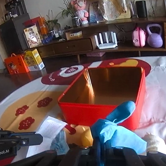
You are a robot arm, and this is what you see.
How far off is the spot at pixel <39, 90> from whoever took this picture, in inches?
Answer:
That's 23.0 in.
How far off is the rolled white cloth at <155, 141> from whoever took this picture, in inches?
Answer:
That's 8.4 in.
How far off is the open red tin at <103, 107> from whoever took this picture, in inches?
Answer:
That's 11.7 in.
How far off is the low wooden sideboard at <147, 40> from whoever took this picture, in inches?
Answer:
That's 62.6 in.
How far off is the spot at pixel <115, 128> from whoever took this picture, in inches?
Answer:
That's 5.2 in.
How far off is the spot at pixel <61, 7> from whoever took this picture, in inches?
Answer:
That's 81.8 in.
